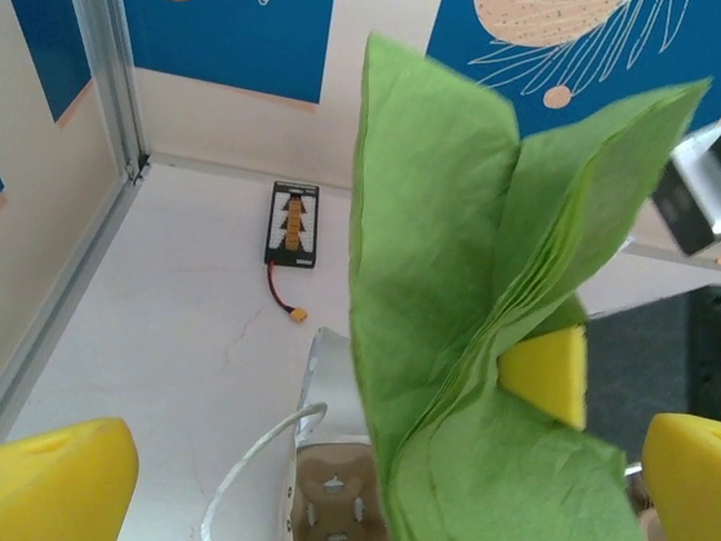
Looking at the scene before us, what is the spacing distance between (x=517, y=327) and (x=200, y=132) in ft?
2.268

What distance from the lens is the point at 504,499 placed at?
15.9 centimetres

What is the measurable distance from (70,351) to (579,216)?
574 millimetres

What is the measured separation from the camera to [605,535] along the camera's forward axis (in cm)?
15.7

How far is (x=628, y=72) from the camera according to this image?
62.3 cm

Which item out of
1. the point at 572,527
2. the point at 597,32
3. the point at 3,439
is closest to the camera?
the point at 572,527

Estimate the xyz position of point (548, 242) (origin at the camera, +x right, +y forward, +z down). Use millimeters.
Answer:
(53, 139, -8)

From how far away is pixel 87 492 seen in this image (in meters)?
0.084

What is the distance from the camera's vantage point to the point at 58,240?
0.630m

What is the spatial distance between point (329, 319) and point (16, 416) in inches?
13.31

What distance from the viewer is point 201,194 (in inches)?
28.75

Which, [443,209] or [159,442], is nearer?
[443,209]

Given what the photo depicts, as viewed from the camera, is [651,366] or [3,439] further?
[3,439]

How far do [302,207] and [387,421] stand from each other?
59.6cm

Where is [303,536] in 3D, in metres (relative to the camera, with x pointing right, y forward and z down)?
(-0.051, 0.468, 0.241)

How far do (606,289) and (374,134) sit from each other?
702 mm

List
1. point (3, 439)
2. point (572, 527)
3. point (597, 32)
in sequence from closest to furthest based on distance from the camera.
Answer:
point (572, 527) → point (3, 439) → point (597, 32)

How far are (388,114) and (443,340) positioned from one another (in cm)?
8.1

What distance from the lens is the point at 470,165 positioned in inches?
7.46

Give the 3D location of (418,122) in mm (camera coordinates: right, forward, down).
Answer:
(21, 181, -54)

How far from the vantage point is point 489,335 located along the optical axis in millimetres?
147

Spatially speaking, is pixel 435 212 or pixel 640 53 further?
pixel 640 53

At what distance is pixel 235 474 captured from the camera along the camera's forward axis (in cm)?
50.6
